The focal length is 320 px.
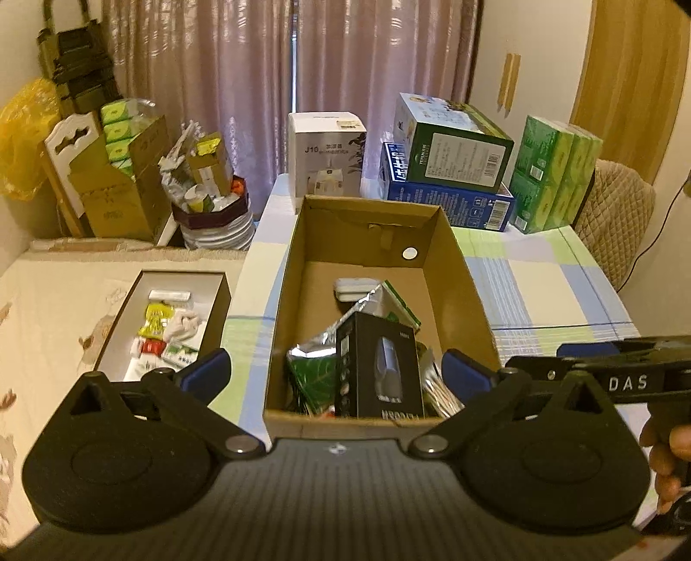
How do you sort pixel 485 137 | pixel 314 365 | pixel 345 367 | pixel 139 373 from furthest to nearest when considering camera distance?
1. pixel 139 373
2. pixel 485 137
3. pixel 314 365
4. pixel 345 367

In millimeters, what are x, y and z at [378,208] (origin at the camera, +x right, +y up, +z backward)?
(61, 96, -471)

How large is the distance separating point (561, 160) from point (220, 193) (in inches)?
41.41

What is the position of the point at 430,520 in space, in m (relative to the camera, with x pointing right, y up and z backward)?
(0.015, -0.040, -0.039)

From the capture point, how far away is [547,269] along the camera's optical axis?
58.2 centimetres

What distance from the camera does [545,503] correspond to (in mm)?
36

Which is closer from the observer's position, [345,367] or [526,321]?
[345,367]

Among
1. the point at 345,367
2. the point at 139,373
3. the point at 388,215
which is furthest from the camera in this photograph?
the point at 139,373

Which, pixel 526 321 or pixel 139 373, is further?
pixel 139 373

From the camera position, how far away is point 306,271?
53.0cm

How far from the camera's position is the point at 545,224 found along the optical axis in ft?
2.209

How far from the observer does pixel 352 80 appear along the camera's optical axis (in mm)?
1331

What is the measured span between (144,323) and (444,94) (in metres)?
1.519

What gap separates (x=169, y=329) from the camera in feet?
2.344

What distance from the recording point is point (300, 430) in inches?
9.15

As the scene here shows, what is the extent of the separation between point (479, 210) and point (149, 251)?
3.236 ft

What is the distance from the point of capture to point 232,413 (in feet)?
1.130

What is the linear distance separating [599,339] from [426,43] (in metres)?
1.393

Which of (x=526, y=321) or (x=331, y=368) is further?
(x=526, y=321)

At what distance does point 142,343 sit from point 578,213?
1252mm

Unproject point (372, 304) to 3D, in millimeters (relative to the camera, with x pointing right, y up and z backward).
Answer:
(45, -40, -412)

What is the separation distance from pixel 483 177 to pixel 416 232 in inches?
8.92

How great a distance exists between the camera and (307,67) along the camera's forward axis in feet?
4.170
